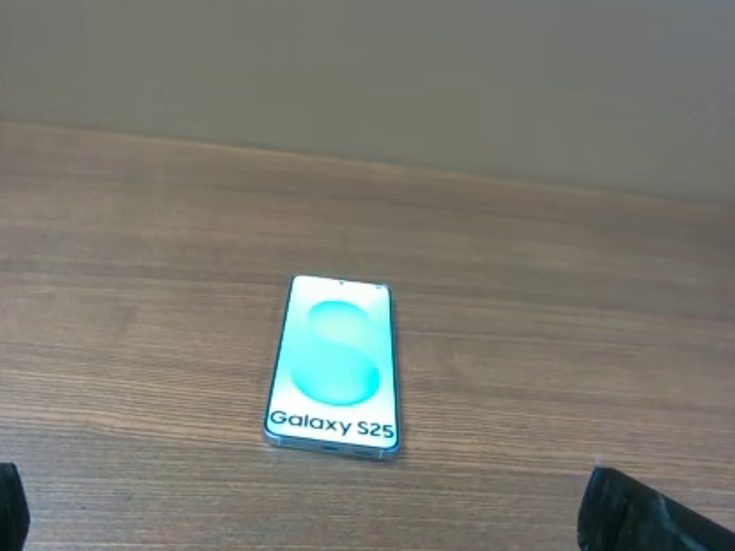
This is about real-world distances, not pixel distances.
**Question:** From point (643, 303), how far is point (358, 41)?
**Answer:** About 13.4 in.

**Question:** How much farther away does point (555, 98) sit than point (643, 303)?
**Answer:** 5.2 in behind.

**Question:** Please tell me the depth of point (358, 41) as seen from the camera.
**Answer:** The depth is 21.6 in.

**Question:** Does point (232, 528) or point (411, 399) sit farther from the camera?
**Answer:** Point (411, 399) is the more distant one.

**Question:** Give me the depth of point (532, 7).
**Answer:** I'd say 21.5 in.

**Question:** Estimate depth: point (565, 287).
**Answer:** That's 18.3 in.

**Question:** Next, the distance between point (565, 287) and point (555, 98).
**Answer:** ~9.1 in

